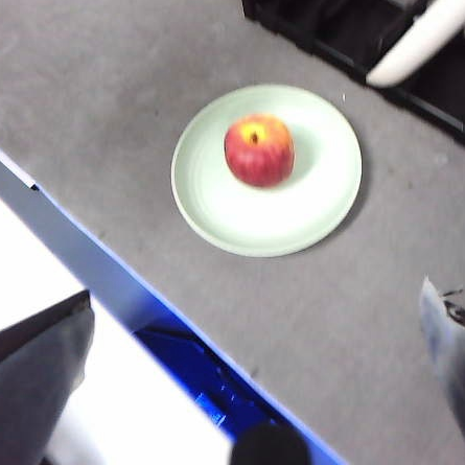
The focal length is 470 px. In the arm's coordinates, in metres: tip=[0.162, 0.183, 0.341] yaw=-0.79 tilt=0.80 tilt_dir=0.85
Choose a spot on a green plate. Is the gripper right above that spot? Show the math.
Green plate: pixel (240, 218)
Where the gripper would land: (283, 389)
Offset right in the picture ≈ -0.042 m
Offset up in the picture ≈ 0.165 m
Picture right, in the arm's axes = (cos(yaw), sin(yaw)) = (cos(-0.79), sin(-0.79)) = (0.704, -0.710)
Picture up, in the arm's axes = (-sin(yaw), cos(yaw)) = (0.710, 0.704)
Move = offset right * picture right + offset up * picture up = -0.042 * (0.704, -0.710) + 0.165 * (0.710, 0.704) = (0.088, 0.146) m
Target = tip + move = (0.162, 0.183) + (0.088, 0.146) = (0.250, 0.329) m
Length of the move = sqrt(0.088^2 + 0.146^2) = 0.170 m
Lined up (within 0.02 m)? 0.170 >= 0.02, so no
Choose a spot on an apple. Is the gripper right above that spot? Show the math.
Apple: pixel (257, 141)
Where the gripper would land: (283, 389)
Offset right in the picture ≈ -0.021 m
Offset up in the picture ≈ 0.219 m
Picture right, in the arm's axes = (cos(yaw), sin(yaw)) = (cos(-0.79), sin(-0.79)) = (0.704, -0.710)
Picture up, in the arm's axes = (-sin(yaw), cos(yaw)) = (0.710, 0.704)
Move = offset right * picture right + offset up * picture up = -0.021 * (0.704, -0.710) + 0.219 * (0.710, 0.704) = (0.141, 0.169) m
Target = tip + move = (0.162, 0.183) + (0.141, 0.169) = (0.303, 0.352) m
Length of the move = sqrt(0.141^2 + 0.169^2) = 0.220 m
Lined up (within 0.02 m)? 0.220 >= 0.02, so no
